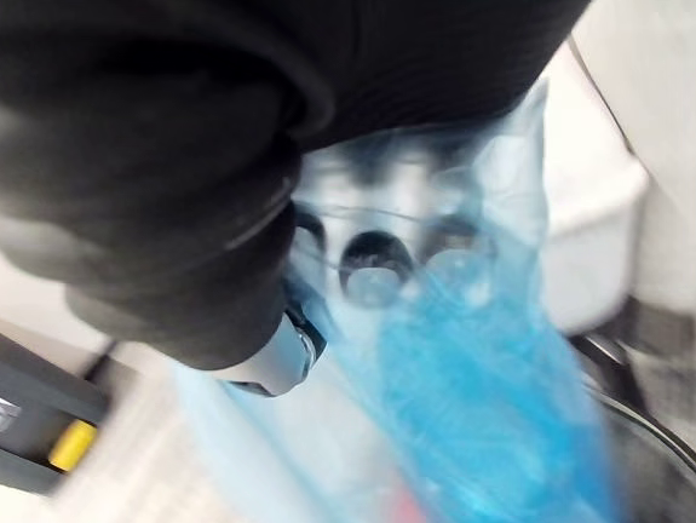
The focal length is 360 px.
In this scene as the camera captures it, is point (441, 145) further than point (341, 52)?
Yes

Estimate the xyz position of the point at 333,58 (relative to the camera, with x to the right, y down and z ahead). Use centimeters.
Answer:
(-0.2, -2.8, 5.1)

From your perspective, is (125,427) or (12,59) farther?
(125,427)

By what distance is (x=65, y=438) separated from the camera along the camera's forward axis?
848 mm

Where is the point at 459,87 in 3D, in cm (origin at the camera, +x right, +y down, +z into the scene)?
(1.9, -2.9, 6.3)

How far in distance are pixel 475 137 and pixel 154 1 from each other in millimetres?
89

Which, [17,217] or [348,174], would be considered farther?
[348,174]

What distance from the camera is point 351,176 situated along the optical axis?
10.2 centimetres

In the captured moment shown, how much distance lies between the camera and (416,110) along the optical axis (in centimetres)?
6.5

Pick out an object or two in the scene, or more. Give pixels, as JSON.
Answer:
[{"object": "bag", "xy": [483, 420]}]

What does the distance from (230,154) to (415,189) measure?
2.64 inches

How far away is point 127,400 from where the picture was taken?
83.6 centimetres

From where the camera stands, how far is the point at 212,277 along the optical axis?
65mm

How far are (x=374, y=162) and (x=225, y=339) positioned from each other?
0.06m

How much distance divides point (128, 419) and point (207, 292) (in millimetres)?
929

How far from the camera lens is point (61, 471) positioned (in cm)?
78.9

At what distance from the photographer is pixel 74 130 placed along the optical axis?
0.04 metres

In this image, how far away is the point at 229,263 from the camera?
0.210 feet
